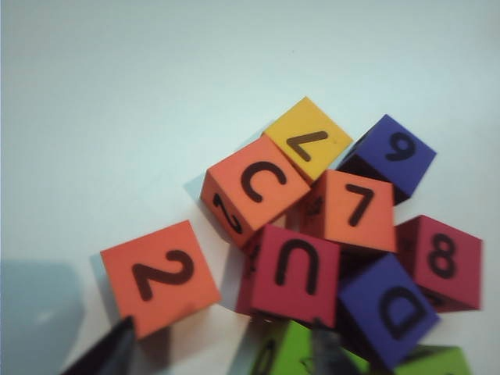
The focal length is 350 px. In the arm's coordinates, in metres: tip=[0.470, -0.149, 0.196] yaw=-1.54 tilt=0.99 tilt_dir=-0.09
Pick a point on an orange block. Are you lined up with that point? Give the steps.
Orange block: pixel (158, 273)
Going straight down, the gripper lands at: (195, 351)
Error right in the picture ≈ -0.026 m
Error up in the picture ≈ 0.037 m
Picture right, in the arm's axes = (cos(yaw), sin(yaw)) = (cos(-1.54), sin(-1.54)) = (0.031, -1.000)
Picture up, in the arm's axes = (-sin(yaw), cos(yaw)) = (1.000, 0.031)
Move = error right * picture right + error up * picture up = -0.026 * (0.031, -1.000) + 0.037 * (1.000, 0.031) = (0.036, 0.027) m
New position = tip + move = (0.470, -0.149) + (0.036, 0.027) = (0.506, -0.122) m
Distance to move = sqrt(0.036^2 + 0.027^2) = 0.045 m
Lined up (within 0.02 m)? 0.045 >= 0.02, so no
